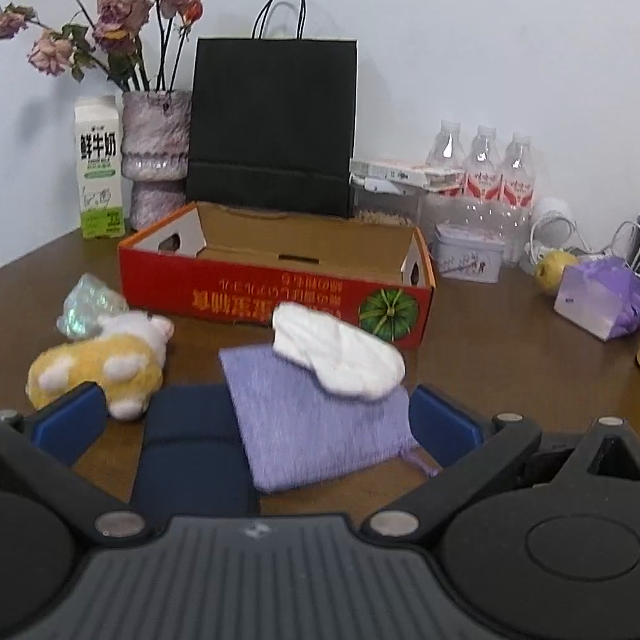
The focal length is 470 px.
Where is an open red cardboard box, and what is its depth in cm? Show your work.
Pixel: (277, 289)
Opposite edges: (119, 244), (436, 293)
Size in the image = √((436 − 119)² + (293 − 244)²) = 321 px
Real size ≈ 33.3 cm
Distance from the camera = focal length × real size ÷ size in the image = 470 × 33.3 ÷ 321 = 48.8 cm
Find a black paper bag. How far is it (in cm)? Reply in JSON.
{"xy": [271, 126], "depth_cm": 67.0}
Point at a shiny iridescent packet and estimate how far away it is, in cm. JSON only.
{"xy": [89, 308], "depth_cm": 40.4}
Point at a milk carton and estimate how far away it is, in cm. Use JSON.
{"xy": [98, 170], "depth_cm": 71.2}
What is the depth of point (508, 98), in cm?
65.9
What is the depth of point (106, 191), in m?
0.730
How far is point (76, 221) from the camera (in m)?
0.942
